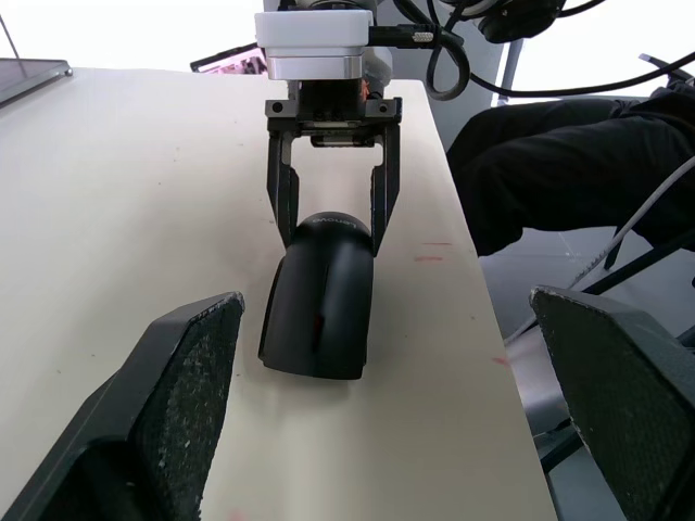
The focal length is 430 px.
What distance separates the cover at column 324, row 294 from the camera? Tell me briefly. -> Estimated at 21.9 centimetres.
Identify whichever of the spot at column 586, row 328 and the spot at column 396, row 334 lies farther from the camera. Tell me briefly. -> The spot at column 396, row 334, it's more distant.
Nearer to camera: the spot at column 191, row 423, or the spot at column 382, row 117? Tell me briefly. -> the spot at column 191, row 423
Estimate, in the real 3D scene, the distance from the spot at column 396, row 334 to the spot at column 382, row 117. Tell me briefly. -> Close to 12.1 centimetres.
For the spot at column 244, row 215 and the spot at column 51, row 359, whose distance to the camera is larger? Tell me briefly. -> That would be the spot at column 244, row 215.
